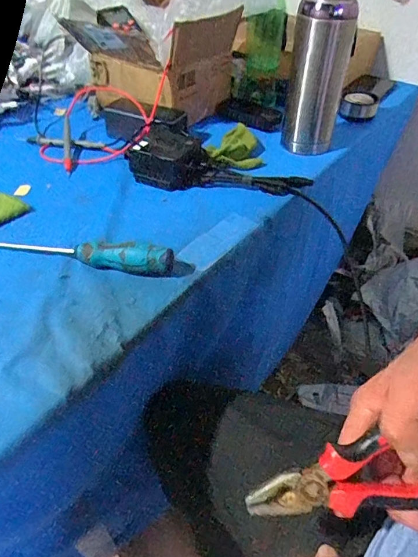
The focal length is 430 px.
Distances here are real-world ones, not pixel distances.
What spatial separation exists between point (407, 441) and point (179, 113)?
0.563 metres

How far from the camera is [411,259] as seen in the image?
106.9 centimetres

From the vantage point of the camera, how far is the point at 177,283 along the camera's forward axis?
44.7cm

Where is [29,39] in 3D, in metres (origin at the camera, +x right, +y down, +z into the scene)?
(-0.363, -0.485, 0.878)

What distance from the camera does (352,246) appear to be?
1.055 meters

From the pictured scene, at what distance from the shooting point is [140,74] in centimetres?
69.7

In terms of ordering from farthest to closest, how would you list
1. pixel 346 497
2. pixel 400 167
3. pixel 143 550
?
pixel 400 167, pixel 143 550, pixel 346 497

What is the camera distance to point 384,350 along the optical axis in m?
1.035

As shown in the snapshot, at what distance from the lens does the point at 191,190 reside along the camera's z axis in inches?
22.71

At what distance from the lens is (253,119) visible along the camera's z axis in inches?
30.76

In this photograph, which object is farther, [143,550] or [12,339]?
[143,550]

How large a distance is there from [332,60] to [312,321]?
64.3 centimetres

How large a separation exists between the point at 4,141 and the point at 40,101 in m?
0.159

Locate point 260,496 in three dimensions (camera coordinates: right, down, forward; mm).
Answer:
(35, 150, 293)

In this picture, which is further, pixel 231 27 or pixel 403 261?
pixel 403 261

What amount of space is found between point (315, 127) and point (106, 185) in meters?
0.324

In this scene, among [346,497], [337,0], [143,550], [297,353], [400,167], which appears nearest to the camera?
[346,497]

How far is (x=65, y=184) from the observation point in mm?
596

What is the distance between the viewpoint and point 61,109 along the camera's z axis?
80.0cm

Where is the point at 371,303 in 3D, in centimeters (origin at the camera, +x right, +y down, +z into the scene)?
(40.1, 6.2, 105.4)

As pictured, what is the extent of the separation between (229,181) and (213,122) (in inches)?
7.58

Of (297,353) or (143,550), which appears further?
(297,353)

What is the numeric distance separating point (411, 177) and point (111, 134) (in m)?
0.695
